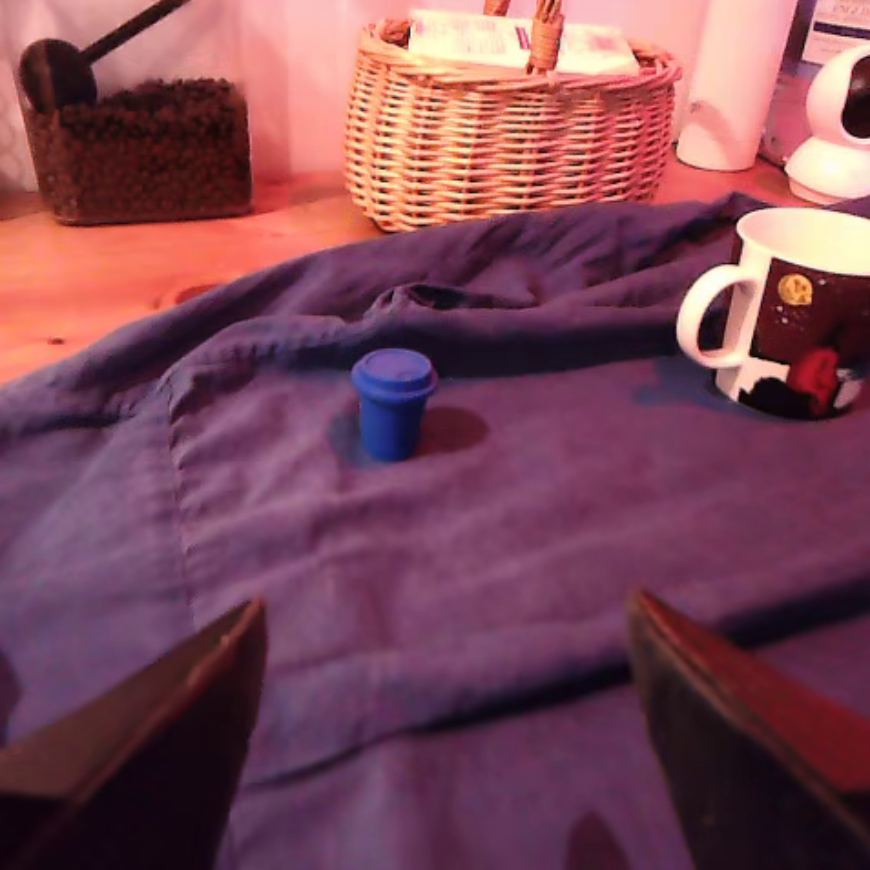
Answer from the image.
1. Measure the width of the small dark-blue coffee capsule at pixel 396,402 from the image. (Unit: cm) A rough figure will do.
3 cm
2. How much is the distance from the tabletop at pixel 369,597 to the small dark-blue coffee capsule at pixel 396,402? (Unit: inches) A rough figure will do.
3 in
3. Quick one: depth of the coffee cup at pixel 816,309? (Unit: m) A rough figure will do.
0.37 m
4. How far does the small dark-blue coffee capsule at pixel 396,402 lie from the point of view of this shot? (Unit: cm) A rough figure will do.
33 cm
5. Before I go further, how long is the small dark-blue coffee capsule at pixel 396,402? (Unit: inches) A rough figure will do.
2 in
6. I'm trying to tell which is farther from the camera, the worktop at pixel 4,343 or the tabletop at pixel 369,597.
the worktop
